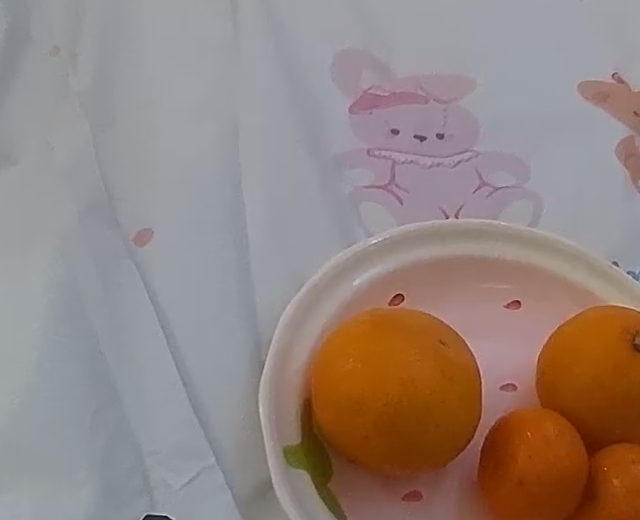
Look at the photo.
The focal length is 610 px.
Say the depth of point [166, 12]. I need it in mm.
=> Around 399 millimeters
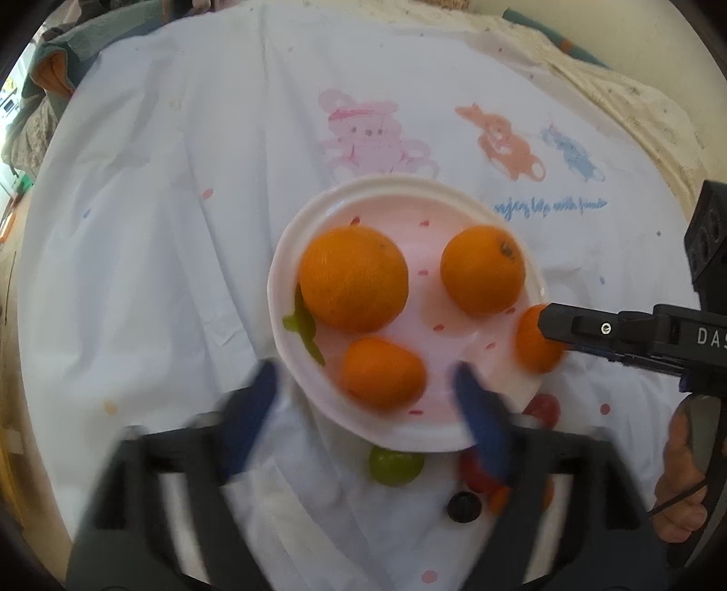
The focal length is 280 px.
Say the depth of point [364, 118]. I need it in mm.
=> Around 261 millimeters
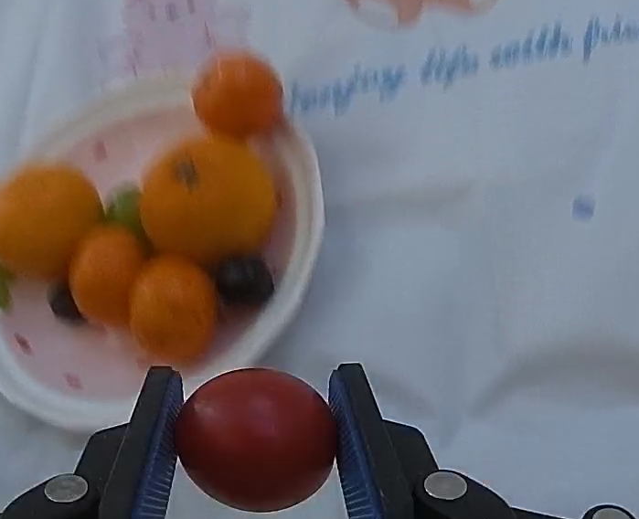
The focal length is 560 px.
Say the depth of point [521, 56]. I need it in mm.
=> Around 272 millimeters
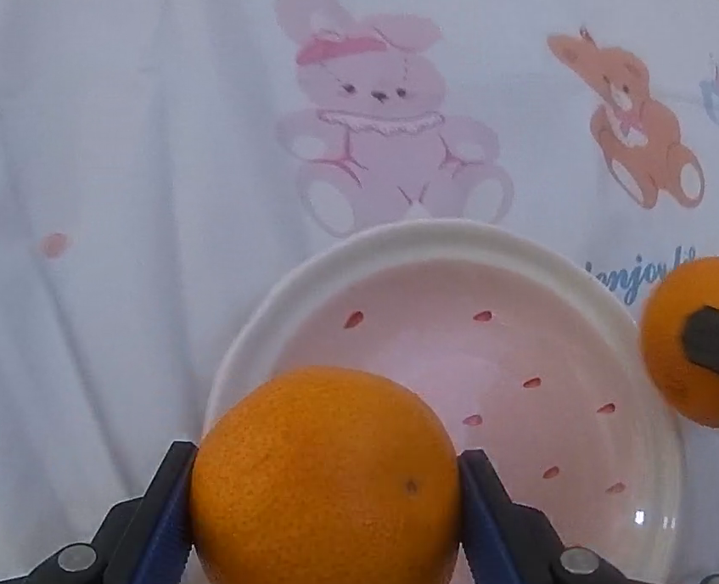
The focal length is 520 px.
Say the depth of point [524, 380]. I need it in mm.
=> Around 217 millimeters
